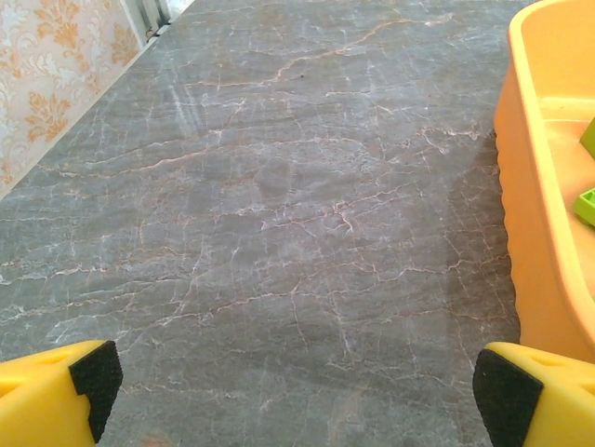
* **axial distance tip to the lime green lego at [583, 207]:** 98 millimeters
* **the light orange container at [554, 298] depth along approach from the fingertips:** 24 millimeters
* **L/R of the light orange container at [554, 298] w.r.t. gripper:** right
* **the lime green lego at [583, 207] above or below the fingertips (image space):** above
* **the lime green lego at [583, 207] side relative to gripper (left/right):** right
